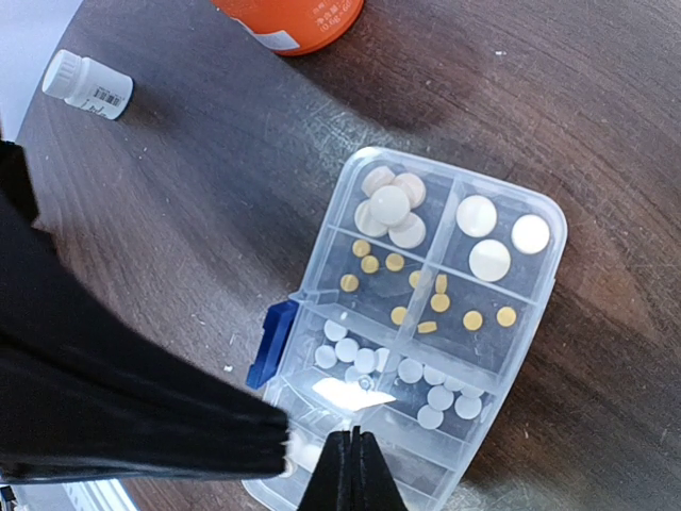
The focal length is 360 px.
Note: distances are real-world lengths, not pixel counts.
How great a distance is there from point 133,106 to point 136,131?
0.077 feet

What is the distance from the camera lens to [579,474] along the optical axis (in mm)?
84

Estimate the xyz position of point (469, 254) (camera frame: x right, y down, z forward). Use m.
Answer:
(0.037, 0.001, 0.103)

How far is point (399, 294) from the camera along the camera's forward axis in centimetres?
11.2

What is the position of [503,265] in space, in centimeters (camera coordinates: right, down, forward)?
(4.6, 0.4, 9.8)

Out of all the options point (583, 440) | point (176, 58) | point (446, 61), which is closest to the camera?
point (583, 440)

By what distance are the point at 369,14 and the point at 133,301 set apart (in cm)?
18.4

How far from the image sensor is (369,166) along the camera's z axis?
0.365ft

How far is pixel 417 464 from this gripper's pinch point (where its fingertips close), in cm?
2.2

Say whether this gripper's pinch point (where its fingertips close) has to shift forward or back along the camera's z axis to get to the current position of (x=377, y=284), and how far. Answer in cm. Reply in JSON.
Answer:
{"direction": "forward", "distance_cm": 2.3}

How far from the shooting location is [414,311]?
0.343 feet

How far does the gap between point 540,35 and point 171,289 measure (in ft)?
0.622

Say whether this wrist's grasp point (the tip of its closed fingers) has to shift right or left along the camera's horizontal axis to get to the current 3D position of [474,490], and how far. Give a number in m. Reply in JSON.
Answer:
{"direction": "right", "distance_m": 0.041}

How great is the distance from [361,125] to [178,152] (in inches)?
3.95

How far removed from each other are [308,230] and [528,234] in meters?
0.075

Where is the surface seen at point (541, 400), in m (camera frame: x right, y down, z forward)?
(0.060, 0.045, 0.093)

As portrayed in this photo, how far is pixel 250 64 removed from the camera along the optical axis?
0.499 feet

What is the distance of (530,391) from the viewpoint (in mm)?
95

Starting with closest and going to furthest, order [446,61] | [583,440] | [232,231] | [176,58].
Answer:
[583,440], [446,61], [232,231], [176,58]

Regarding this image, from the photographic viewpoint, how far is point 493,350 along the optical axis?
0.320ft

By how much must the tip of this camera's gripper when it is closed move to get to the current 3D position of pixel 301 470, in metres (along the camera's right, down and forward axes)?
(-0.017, 0.023, 0.021)

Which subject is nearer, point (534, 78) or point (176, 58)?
point (534, 78)

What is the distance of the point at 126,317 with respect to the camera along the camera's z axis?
0.176 meters

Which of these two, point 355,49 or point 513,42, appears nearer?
point 513,42

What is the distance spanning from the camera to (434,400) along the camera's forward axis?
102 millimetres

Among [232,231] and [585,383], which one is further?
[232,231]

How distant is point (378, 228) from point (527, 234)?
0.046m
